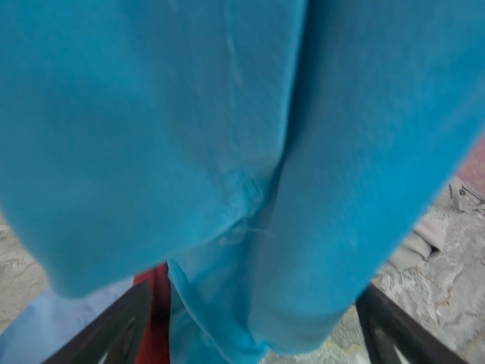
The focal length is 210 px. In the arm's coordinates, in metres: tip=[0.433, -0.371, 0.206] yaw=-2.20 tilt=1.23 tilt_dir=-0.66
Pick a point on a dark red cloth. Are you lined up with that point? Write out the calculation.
Dark red cloth: at (155, 323)
Where the gripper would land, going straight down: (238, 351)
Offset right in the picture ≈ -0.062 m
Offset up in the picture ≈ 0.004 m
Picture right, in the arm's axes = (cos(yaw), sin(yaw)) = (cos(-2.20), sin(-2.20)) = (-0.589, -0.808)
Picture up, in the arm's axes = (-sin(yaw), cos(yaw)) = (0.808, -0.589)
Move = offset right × picture right + offset up × picture up = -0.062 × (-0.589, -0.808) + 0.004 × (0.808, -0.589) = (0.040, 0.048) m
Goal = tip + move = (0.433, -0.371) + (0.040, 0.048) = (0.473, -0.323) m
Length of the move = √(0.040² + 0.048²) = 0.062 m
Lined up (within 0.02 m)? 0.062 ≥ 0.02, so no
